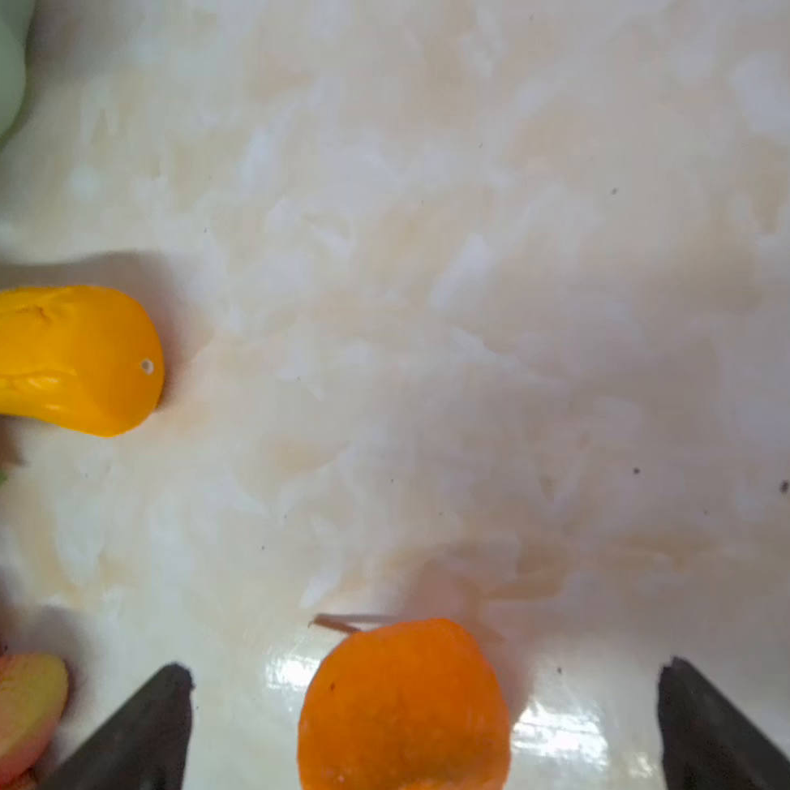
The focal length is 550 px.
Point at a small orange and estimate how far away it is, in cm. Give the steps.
Position in the image: (405, 737)
Endpoints: (298, 743), (511, 743)
Size in pixels = 511 - 298 = 213 px
Physical size ≈ 4.7 cm
Distance = focal length · physical size / size in pixels = 550 · 4.7 / 213 = 12.1 cm
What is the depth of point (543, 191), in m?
0.152
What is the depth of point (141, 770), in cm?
7.8
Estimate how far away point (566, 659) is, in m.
0.142
